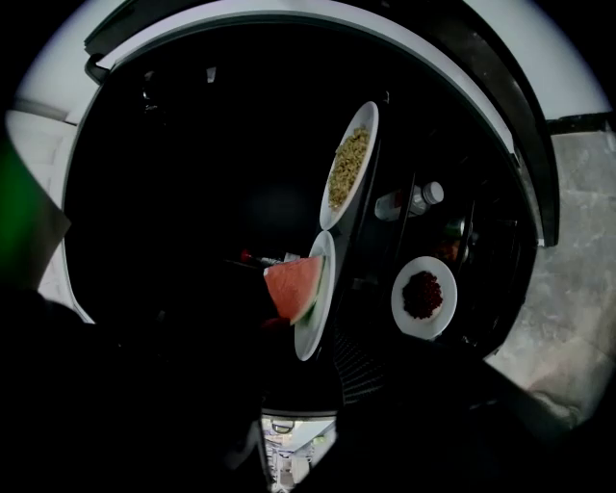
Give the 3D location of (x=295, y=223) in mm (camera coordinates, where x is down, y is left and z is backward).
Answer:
(-60, 33, -362)

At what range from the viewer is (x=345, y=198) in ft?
0.43

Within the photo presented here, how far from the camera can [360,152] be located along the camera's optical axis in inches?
4.45

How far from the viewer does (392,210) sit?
0.984ft

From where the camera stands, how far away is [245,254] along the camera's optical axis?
32.7 cm

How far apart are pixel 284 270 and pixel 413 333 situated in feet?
0.83

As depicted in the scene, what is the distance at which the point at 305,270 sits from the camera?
0.524 ft

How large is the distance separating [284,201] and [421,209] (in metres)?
0.31

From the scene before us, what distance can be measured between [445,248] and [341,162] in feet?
1.25

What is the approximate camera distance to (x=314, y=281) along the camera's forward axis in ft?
0.51

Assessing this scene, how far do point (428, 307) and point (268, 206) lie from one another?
1.313ft

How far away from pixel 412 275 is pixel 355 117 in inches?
11.31

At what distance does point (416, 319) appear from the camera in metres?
0.22

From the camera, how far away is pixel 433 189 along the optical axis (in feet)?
0.66

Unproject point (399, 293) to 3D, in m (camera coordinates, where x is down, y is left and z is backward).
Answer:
(0.097, -0.192, -0.273)

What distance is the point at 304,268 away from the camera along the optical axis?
16.0 cm

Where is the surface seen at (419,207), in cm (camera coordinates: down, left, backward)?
(-8.0, -21.8, -24.3)
